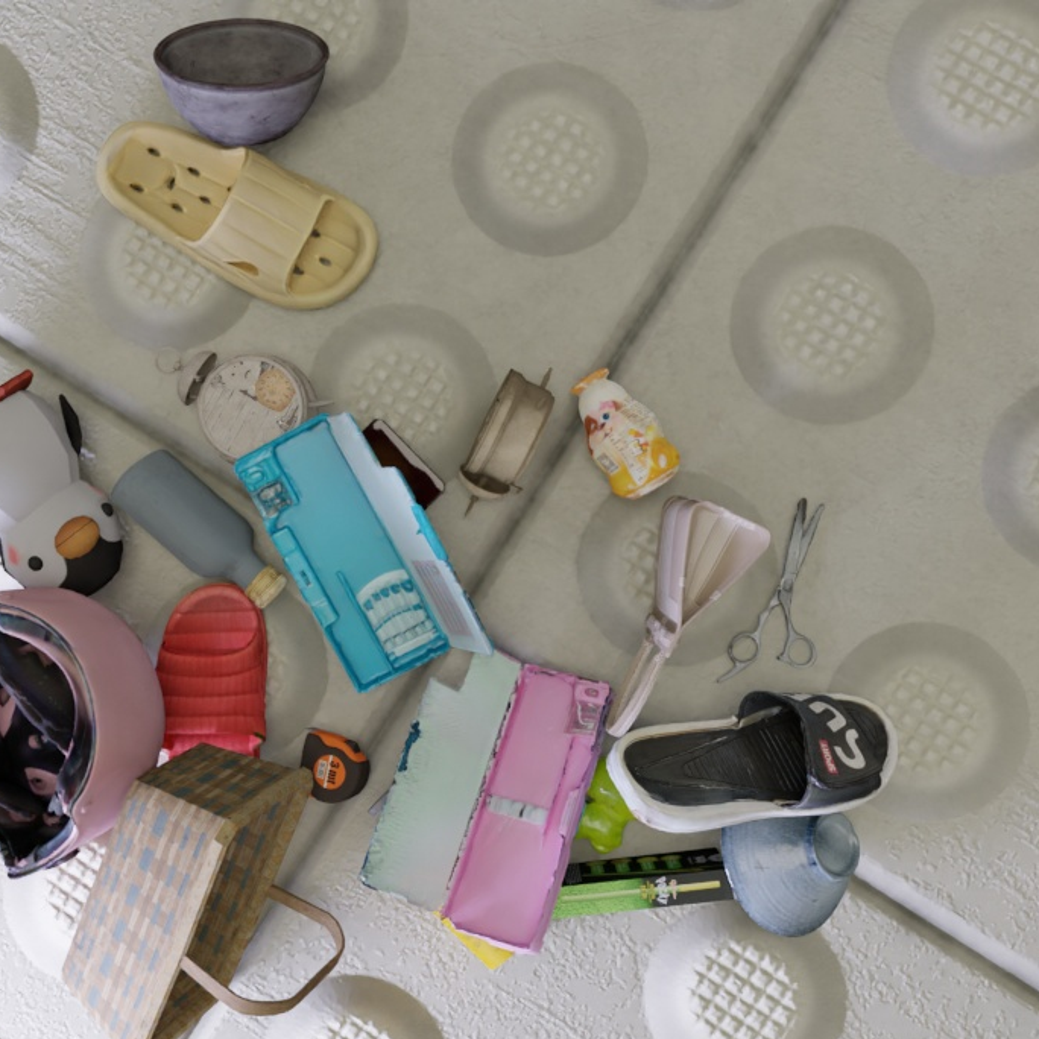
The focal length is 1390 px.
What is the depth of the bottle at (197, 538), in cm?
119.6
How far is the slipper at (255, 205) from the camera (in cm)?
119.2
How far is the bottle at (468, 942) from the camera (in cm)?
117.4
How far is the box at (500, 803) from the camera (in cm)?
113.9
